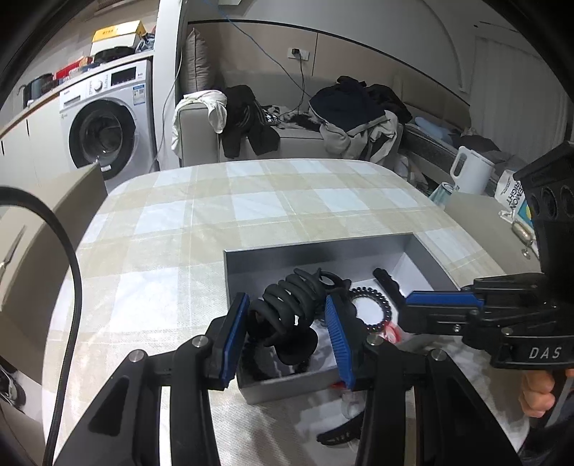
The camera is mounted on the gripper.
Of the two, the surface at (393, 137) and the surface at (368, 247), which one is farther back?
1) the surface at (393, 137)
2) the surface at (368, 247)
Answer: 1)
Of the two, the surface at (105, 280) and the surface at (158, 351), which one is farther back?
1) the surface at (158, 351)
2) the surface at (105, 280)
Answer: 2)
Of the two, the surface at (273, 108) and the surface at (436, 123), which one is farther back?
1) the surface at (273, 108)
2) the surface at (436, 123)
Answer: 2)
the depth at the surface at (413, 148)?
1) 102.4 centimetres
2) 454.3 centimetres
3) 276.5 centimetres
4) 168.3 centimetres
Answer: 4)
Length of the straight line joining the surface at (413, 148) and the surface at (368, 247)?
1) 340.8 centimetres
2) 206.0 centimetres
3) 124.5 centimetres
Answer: 2)
